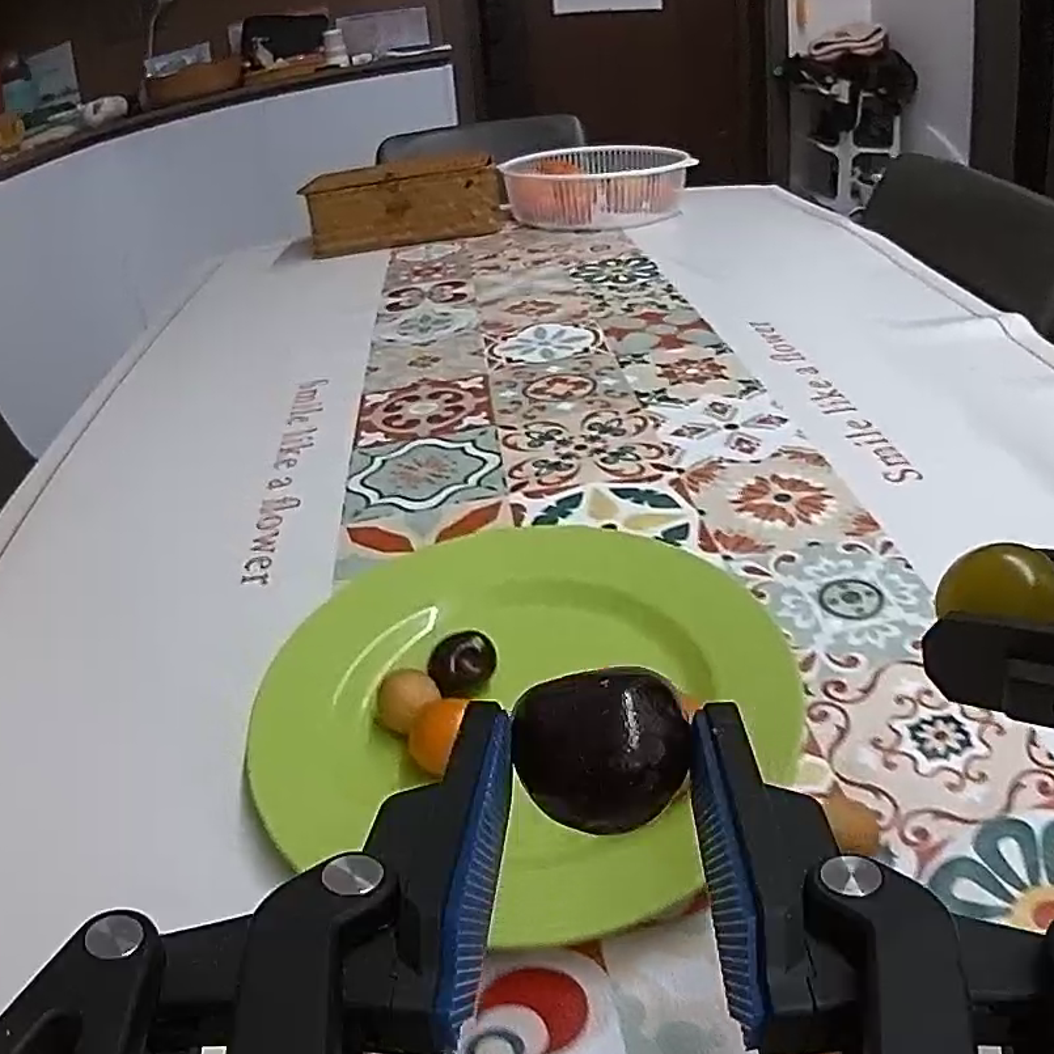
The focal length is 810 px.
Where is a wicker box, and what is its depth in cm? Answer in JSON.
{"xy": [409, 200], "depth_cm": 96.1}
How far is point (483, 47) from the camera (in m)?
2.047
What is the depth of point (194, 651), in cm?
36.4
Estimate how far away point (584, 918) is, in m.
0.226
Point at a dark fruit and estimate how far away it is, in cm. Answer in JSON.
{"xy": [605, 744], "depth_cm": 11.4}
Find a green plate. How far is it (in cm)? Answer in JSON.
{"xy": [561, 602], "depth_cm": 37.1}
